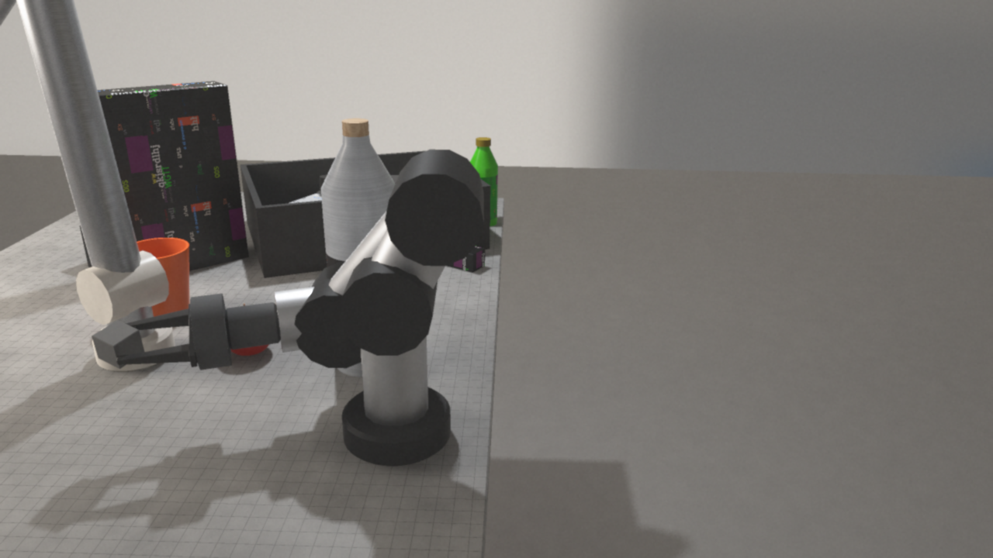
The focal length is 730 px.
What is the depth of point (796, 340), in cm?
305.9
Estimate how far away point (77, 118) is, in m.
0.821
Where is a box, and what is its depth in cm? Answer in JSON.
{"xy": [179, 167], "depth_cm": 115.5}
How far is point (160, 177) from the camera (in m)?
1.141
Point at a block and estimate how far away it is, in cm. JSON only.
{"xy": [117, 342], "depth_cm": 72.6}
